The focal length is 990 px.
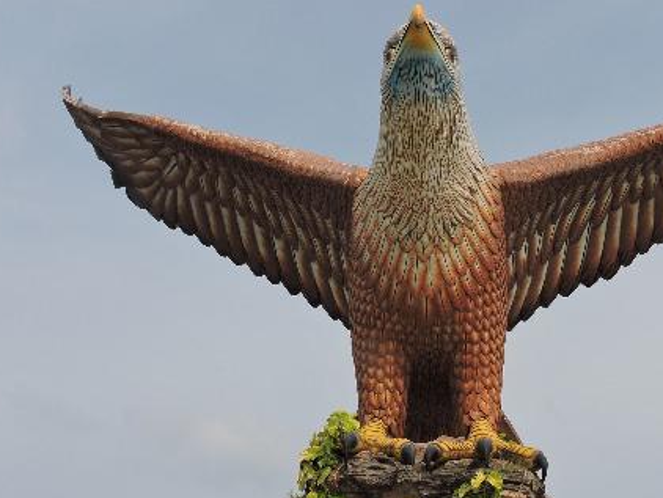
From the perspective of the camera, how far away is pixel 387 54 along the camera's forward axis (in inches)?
475

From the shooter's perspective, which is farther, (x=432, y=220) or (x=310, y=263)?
(x=310, y=263)

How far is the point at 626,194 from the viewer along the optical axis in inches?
505

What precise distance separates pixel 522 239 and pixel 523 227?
7.6 inches

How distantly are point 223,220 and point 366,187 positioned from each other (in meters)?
2.72

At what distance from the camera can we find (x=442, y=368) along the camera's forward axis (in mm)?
11768

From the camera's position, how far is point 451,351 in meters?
11.5

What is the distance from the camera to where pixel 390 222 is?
11528mm

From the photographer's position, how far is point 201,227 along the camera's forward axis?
14.0 meters

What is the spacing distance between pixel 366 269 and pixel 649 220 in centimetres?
417

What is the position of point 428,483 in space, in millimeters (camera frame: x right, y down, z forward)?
(1056, 2560, 10683)

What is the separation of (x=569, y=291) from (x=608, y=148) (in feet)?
6.83

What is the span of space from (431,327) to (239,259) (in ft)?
12.0

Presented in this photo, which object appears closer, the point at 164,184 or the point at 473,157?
the point at 473,157

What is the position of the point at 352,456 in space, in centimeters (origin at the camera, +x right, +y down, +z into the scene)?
(24, 230, 1091)

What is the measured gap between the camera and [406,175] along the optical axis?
11449 mm

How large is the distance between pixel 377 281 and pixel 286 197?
2.25 meters

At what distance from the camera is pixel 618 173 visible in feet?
41.2

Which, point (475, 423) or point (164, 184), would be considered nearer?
point (475, 423)

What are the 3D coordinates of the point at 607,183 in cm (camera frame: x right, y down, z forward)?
(360, -87, 1265)

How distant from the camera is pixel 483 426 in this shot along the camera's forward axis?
11.1 meters
